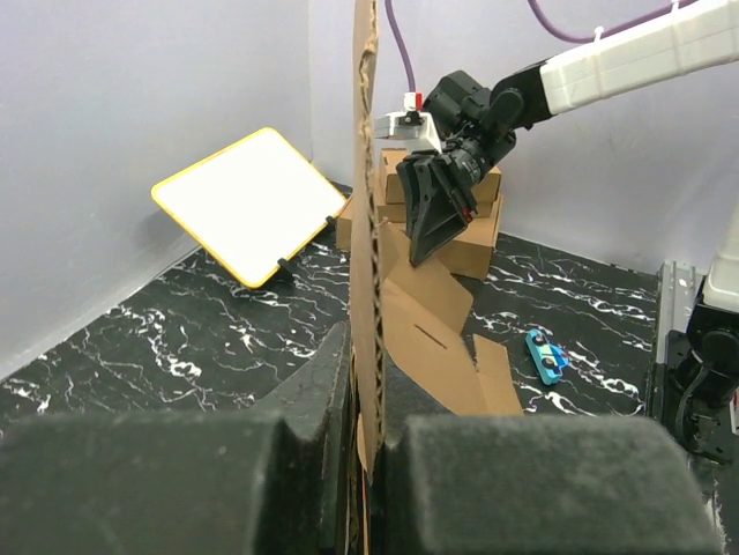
(1) How far apart are the spot at (x=258, y=146) and the spot at (x=601, y=108) in real space, point to point? (Unit: m) Leave out the unit.
Solution: 0.57
(2) Under 1.1 metres from the camera, the spot at (x=91, y=205)?
Solution: Yep.
(3) Determine whether the spot at (x=618, y=235) is positioned farther from the camera than the spot at (x=595, y=54).
Solution: Yep.
(4) For the spot at (x=601, y=108) and the spot at (x=402, y=165), which is farther from the camera?
Solution: spot at (x=601, y=108)
(5) Please report the distance between the lens and the spot at (x=303, y=30). (Unit: m) Leave out the unit.
Solution: 0.88
